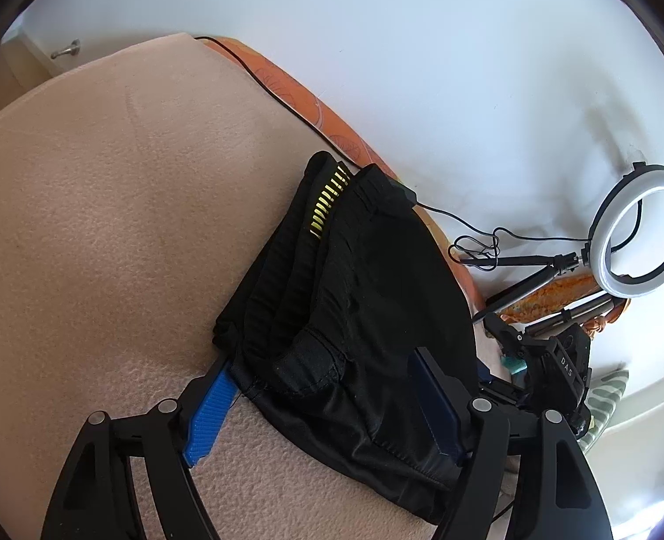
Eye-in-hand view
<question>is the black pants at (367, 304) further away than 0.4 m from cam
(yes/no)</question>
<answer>no</answer>
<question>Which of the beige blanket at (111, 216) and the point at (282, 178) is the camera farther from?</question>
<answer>the point at (282, 178)</answer>
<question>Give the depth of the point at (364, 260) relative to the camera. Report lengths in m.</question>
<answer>about 0.196 m</answer>
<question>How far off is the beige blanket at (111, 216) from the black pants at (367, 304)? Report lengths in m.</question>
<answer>about 0.164 m</answer>
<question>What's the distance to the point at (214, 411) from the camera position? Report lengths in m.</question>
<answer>about 0.076 m</answer>
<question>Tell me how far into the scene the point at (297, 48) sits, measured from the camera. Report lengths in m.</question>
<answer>about 0.267 m</answer>
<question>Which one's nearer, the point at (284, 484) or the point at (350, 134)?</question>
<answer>the point at (284, 484)</answer>
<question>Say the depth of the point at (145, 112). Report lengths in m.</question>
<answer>about 0.126 m</answer>
